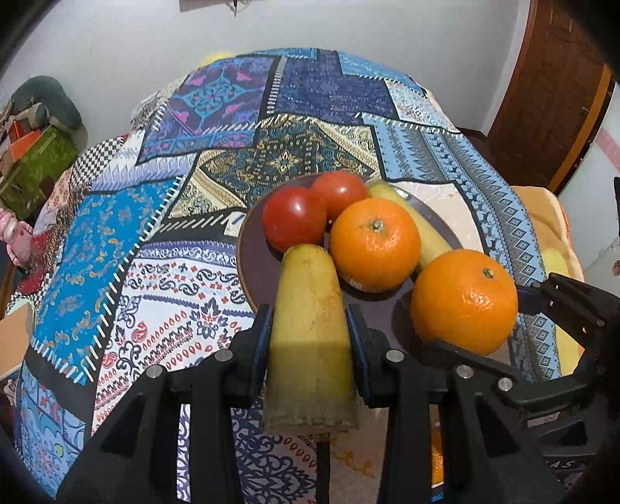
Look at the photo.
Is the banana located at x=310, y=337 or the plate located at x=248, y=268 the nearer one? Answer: the banana
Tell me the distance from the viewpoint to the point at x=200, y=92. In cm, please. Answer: around 32.1 cm
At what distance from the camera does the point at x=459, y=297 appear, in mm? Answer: around 99 mm
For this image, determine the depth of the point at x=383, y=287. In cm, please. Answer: around 14.9 cm
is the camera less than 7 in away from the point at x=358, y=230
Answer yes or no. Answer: yes
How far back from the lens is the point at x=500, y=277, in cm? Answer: around 9.9 cm
